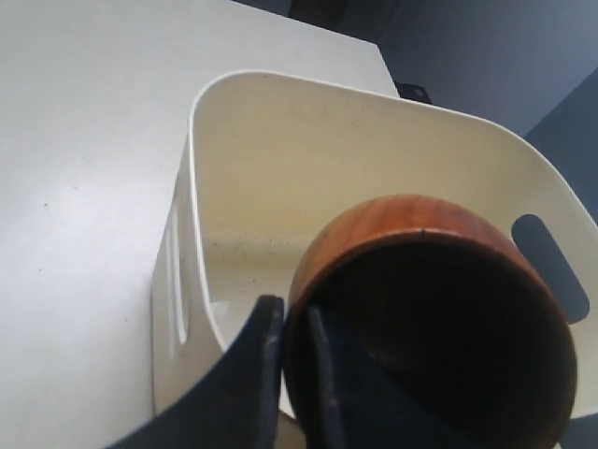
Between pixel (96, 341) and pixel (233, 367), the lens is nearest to pixel (233, 367).
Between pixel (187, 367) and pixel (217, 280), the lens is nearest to pixel (187, 367).
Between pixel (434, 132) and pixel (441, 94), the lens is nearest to pixel (434, 132).
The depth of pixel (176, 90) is 42.6 centimetres.
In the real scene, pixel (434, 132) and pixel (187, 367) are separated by 21.5 centimetres, point to point.
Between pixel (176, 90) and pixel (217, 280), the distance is 19.8 centimetres.
